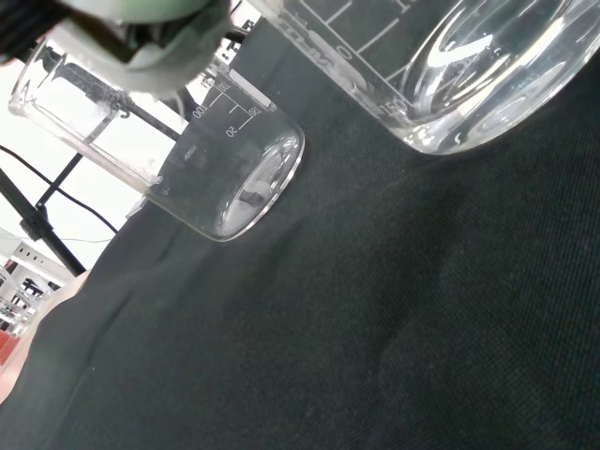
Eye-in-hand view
Relative to the camera, the spot at pixel 429,104 sits at a depth of 5.0in.
The additional distance from the camera to the spot at pixel 318,146, beyond the spot at pixel 471,373, is 5.1in.
Between the spot at pixel 169,430 and the spot at pixel 429,104, the distance is 4.6in.
The spot at pixel 339,141 appears at a camera distance of 8.1in.
The distance between the camera and the spot at pixel 169,430 comes out to 6.6in.
The camera depth at the spot at pixel 465,67 is 4.7in.
